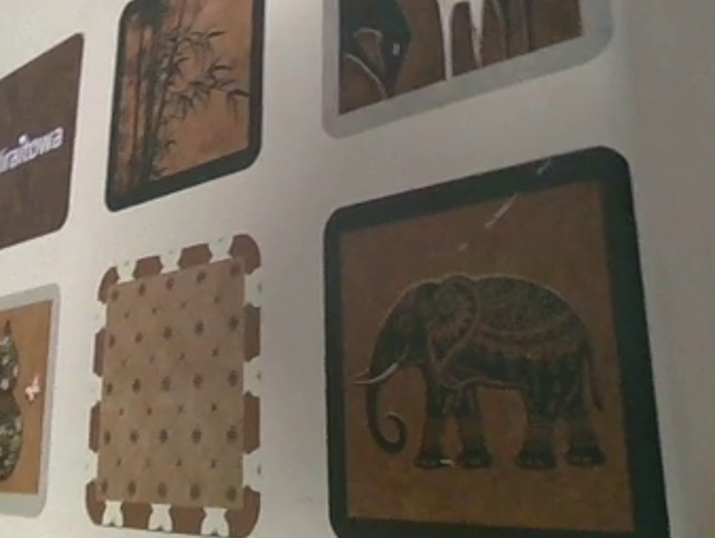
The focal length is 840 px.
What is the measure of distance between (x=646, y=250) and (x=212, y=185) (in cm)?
6.6

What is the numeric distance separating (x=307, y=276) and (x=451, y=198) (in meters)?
0.02

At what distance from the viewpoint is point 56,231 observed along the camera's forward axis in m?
0.15

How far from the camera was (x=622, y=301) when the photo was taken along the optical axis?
0.263ft

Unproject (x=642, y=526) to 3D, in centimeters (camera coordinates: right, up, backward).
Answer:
(2.5, -2.3, -7.6)

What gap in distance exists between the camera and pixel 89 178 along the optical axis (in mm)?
145

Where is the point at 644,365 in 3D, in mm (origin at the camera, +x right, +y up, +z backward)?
(26, -9, -78)

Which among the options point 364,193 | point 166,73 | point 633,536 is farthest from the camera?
point 166,73

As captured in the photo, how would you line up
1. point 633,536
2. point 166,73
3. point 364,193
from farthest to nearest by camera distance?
1. point 166,73
2. point 364,193
3. point 633,536

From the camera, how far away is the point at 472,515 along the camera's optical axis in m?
0.09

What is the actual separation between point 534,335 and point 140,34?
0.09 meters

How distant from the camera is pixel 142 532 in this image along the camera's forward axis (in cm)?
12.1

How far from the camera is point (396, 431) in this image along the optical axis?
9.4 cm

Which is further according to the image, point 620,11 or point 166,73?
point 166,73

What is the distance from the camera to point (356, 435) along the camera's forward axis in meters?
0.10

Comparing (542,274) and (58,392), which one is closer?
(542,274)

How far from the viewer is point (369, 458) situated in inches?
3.80

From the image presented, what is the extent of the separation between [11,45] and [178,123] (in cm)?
6.9

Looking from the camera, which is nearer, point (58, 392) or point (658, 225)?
point (658, 225)

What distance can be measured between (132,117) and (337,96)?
4.7cm

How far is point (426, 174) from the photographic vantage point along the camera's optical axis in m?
0.10

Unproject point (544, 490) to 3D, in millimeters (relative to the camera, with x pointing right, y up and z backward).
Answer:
(18, -21, -82)
